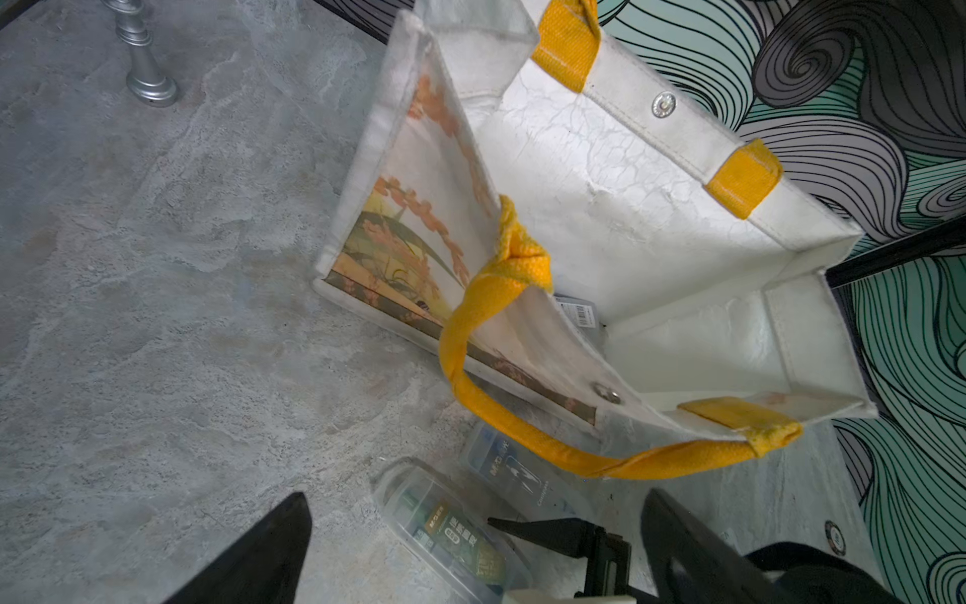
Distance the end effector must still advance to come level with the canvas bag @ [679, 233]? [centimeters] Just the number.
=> 18.9
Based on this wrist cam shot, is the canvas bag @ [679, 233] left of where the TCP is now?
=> No.
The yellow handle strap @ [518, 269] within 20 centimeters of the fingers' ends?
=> Yes.
